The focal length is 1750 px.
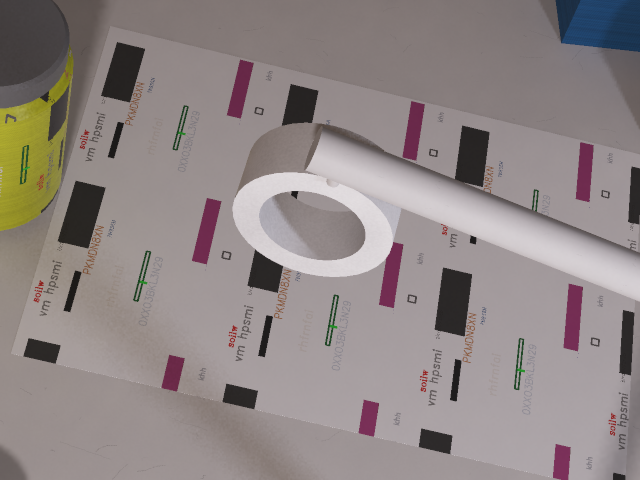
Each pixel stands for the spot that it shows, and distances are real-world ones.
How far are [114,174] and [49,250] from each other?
0.188 feet

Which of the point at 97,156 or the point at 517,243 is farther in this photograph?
the point at 97,156

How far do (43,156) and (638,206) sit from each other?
323mm

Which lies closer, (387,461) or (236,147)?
(387,461)

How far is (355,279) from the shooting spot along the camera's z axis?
0.873m

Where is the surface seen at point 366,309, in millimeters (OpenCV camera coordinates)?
(23, 34, 864)

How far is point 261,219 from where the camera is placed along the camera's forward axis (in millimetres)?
516

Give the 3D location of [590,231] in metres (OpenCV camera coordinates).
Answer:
(0.142, -0.004, 0.918)

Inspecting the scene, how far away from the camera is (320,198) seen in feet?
2.944

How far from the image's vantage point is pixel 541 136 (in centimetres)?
94.9

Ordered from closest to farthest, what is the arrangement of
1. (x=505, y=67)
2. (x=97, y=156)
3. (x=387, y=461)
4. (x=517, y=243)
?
(x=517, y=243) < (x=387, y=461) < (x=97, y=156) < (x=505, y=67)

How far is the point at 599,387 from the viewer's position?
0.864 m

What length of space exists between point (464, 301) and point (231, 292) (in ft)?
0.387

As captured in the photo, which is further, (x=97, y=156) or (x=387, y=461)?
(x=97, y=156)

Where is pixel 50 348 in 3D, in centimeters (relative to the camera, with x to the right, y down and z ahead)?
(-12.6, 5.1, 81.8)

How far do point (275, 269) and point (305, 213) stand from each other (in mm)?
336

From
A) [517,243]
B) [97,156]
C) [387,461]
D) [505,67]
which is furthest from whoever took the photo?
[505,67]

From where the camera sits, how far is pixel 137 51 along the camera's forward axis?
930 millimetres

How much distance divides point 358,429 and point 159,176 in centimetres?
16.9

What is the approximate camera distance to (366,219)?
0.502 m

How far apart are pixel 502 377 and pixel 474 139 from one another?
0.147 m

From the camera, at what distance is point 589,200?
930 mm

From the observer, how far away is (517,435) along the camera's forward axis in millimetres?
839
